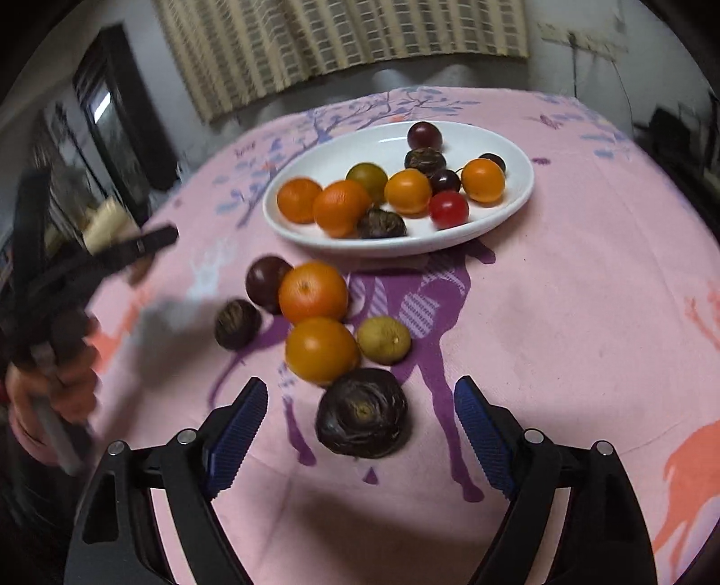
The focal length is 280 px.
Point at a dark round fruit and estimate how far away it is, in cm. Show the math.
Position in the image: (263, 279)
Opposite edges: (260, 306), (273, 256)
Span in pixels = √((273 − 260)² + (306 − 256)²) = 52 px
Physical span ≈ 3.6 cm
Depth = focal length × physical span / span in pixels = 280 × 3.6 / 52 = 19.4 cm
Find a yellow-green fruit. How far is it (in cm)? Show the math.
Position in the image: (383, 338)
Opposite edges: (360, 326), (407, 354)
Span in pixels = √((407 − 360)² + (354 − 326)²) = 55 px
Physical span ≈ 2.9 cm
Depth = focal length × physical span / span in pixels = 280 × 2.9 / 55 = 14.8 cm
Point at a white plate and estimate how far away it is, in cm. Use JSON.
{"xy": [381, 145], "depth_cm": 30.8}
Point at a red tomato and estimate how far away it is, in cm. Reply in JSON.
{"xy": [448, 206], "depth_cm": 17.3}
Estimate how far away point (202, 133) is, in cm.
109.3
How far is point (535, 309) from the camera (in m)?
0.144
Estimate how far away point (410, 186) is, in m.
0.193
